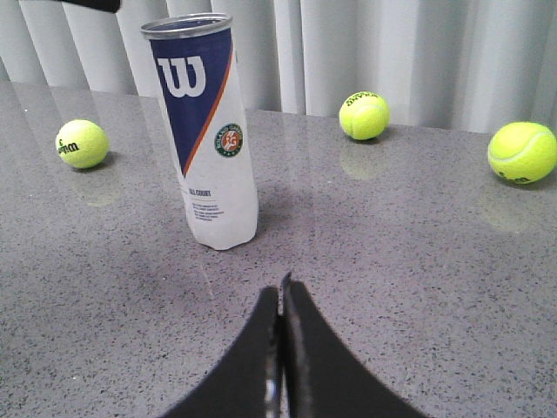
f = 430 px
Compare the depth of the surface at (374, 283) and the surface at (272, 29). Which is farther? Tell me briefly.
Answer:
The surface at (272, 29) is further.
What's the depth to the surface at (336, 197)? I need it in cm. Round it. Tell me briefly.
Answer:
Around 49 cm.
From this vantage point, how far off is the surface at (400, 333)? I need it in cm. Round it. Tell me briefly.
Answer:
The surface at (400, 333) sits about 32 cm away.
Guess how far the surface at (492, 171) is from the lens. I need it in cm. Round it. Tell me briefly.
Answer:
Depth: 51 cm.
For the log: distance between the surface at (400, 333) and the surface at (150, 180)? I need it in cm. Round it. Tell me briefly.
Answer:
About 38 cm apart.
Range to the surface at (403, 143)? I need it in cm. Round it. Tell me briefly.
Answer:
It's roughly 60 cm from the lens.
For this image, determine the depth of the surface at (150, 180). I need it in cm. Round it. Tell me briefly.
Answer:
About 57 cm from the camera.
